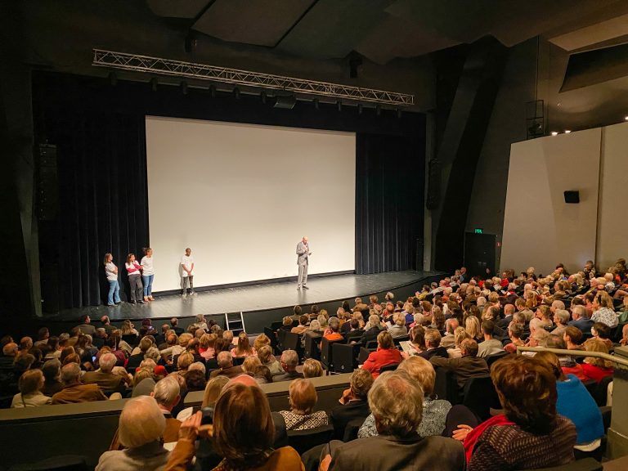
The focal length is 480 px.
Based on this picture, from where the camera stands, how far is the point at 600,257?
35.1 feet

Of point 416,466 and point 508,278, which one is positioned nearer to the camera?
point 416,466

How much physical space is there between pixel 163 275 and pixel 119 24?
549 cm

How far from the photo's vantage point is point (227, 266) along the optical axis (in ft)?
39.6

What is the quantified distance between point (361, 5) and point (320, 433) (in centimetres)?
918

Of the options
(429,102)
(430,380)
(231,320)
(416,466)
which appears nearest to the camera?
(416,466)

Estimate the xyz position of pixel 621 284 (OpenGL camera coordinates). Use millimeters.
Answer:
(5473, -879, -8477)

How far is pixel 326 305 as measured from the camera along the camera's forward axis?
10.4 m

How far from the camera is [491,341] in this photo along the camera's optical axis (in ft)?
15.4

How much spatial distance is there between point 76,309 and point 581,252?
1135 cm

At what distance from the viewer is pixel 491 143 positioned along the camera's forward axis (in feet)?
46.0

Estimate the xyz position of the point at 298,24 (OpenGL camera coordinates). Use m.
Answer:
(-0.34, 4.55, -10.30)

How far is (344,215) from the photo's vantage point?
45.9ft

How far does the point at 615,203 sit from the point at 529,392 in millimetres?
10406

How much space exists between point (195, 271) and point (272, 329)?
4158 millimetres

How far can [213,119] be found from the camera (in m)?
11.2

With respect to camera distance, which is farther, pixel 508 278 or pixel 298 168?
pixel 298 168

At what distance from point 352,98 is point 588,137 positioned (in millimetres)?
5589

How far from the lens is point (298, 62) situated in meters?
11.9

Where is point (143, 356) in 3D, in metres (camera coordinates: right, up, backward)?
(-1.91, -1.35, -5.36)

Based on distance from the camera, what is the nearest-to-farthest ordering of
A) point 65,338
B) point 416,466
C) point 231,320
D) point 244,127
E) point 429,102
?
point 416,466 → point 65,338 → point 231,320 → point 244,127 → point 429,102

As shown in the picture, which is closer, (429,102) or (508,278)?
(508,278)

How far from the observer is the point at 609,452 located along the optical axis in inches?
95.0
